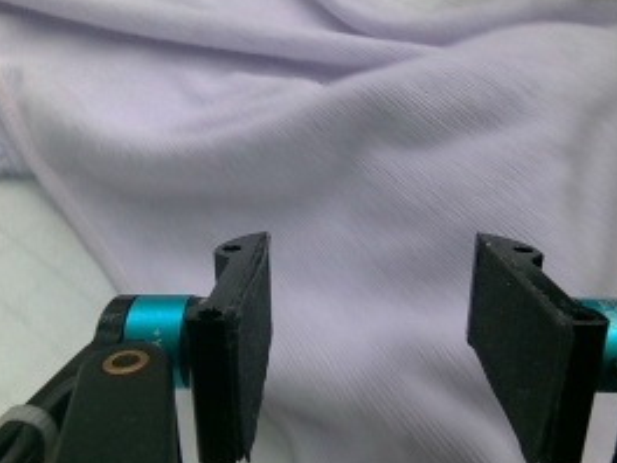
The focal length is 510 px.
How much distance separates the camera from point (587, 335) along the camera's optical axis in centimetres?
6.9

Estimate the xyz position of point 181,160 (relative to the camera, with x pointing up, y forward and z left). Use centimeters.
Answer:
(2.6, 18.9, 4.7)

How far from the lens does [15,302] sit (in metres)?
0.179

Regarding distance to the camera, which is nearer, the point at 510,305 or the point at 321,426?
the point at 510,305

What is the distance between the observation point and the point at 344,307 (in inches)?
6.70

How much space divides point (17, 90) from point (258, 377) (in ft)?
0.612

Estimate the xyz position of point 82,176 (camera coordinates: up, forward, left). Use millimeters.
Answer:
(21, 200, 88)

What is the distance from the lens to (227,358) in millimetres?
72

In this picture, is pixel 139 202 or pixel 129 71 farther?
pixel 129 71

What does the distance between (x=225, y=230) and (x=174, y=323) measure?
110 millimetres

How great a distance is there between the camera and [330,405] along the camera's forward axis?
148 millimetres

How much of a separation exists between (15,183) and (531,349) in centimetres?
20.8

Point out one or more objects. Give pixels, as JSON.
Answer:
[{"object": "fabric", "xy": [377, 204]}]

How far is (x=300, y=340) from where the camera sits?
0.544ft

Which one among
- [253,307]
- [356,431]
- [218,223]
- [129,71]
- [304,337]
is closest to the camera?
[253,307]

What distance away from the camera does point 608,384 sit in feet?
0.245

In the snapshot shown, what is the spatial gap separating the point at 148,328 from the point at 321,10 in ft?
0.847

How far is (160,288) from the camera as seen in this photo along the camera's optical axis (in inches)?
7.08
